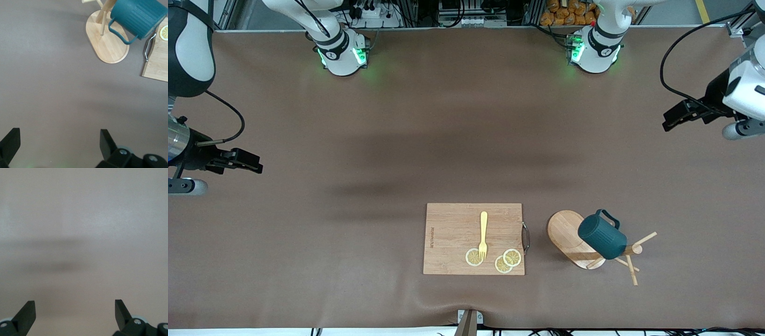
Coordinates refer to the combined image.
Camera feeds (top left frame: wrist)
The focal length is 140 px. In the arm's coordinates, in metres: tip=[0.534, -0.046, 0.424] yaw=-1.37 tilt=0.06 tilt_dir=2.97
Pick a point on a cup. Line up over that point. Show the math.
Cup: at (139, 17)
Spot straight below the gripper: (68, 85)
Gap right in the image ≈ 0.163 m
Gap up in the image ≈ 0.185 m
Image right, in the arm's axes = (cos(yaw), sin(yaw)) = (cos(-1.37), sin(-1.37)) = (0.199, -0.980)
Image up, in the arm's axes = (-sin(yaw), cos(yaw)) = (0.980, 0.199)
Move = gap right × image right + gap up × image up = 0.163 × (0.199, -0.980) + 0.185 × (0.980, 0.199) = (0.214, -0.123) m
Goal = tip + move = (0.534, -0.046) + (0.214, -0.123) = (0.748, -0.169) m
Distance to move = √(0.214² + (-0.123)²) = 0.247 m
Lined up before the move (within 0.02 m)? 0.247 ≥ 0.02, so no
